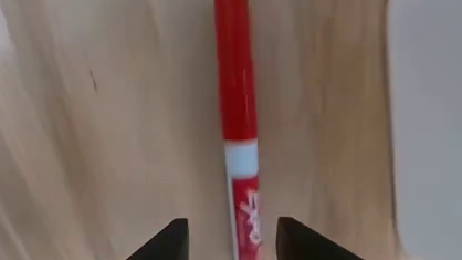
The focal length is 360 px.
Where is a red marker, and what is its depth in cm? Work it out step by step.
Position in the image: (238, 114)
Endpoints: (227, 171), (258, 168)
Size in the image = √((258 - 227)² + (171 - 168)²) = 31 px
Physical size ≈ 1.0 cm
Distance = focal length × physical size / size in the image = 360 × 1.0 / 31 = 11.6 cm
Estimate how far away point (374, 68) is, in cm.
12.7
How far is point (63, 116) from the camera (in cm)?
11.9
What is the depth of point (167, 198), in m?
0.13
